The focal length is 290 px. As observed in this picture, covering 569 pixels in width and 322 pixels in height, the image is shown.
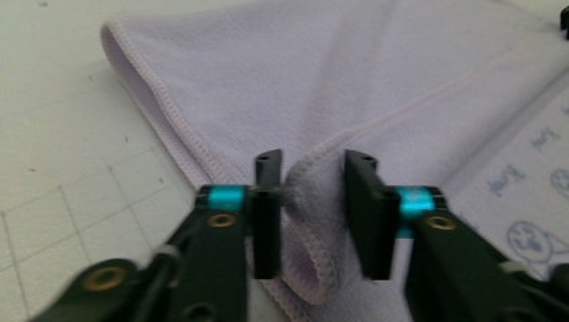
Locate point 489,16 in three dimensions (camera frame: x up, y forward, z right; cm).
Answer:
(14.0, 28.1, 19.9)

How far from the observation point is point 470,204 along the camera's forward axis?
14.1 centimetres

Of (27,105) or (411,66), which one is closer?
(27,105)

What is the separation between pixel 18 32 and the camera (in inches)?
7.33

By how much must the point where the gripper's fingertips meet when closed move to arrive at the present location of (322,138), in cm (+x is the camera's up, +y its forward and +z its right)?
(1.9, 3.5, 1.0)

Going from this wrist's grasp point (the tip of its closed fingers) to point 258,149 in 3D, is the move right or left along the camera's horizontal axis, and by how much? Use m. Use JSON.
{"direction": "left", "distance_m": 0.022}

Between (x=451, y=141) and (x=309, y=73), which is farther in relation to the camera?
(x=309, y=73)

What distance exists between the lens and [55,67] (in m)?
0.170

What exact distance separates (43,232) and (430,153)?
17.6 cm

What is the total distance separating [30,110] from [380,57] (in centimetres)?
21.5

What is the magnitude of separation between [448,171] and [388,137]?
34 millimetres

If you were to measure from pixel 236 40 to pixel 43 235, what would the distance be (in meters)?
0.147

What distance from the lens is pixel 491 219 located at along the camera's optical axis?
0.137 meters

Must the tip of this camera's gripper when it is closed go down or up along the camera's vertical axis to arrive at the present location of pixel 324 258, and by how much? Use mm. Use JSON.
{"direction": "down", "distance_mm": 21}

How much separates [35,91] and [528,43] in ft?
1.208

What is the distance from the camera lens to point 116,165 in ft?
0.435

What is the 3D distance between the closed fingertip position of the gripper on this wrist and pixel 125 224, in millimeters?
76

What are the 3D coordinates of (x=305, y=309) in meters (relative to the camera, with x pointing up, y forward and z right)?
(-0.044, 0.086, 0.006)

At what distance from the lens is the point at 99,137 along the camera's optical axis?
14.1cm

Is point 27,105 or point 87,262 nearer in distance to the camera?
point 87,262

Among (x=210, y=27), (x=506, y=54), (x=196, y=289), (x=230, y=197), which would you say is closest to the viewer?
(x=196, y=289)

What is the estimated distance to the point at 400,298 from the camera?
0.091 m

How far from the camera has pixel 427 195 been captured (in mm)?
78

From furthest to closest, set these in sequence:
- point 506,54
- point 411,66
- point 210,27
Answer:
point 506,54 → point 411,66 → point 210,27

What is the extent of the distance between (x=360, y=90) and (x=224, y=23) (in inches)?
3.91

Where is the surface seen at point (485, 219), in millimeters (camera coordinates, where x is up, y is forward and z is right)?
(-28, 136, 95)

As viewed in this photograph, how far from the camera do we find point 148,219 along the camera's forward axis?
118mm
